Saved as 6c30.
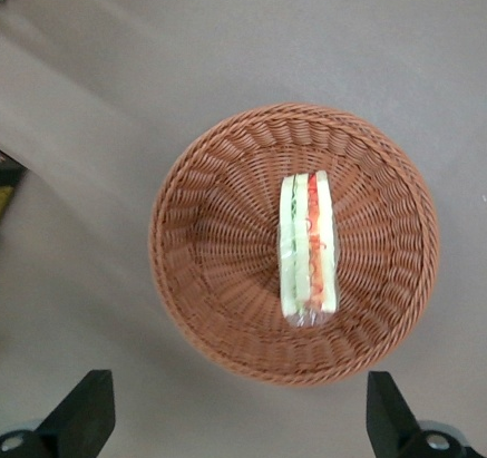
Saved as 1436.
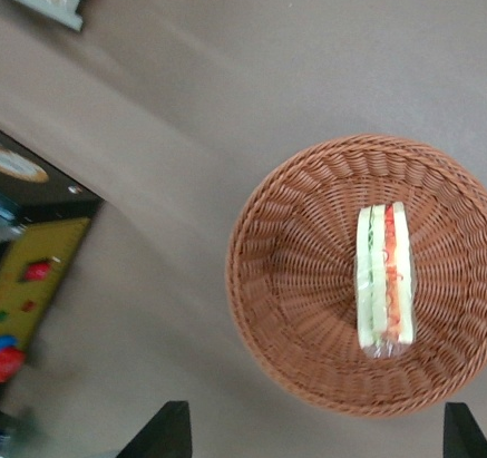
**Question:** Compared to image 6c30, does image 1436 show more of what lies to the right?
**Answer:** no

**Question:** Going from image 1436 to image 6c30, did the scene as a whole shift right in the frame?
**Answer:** no

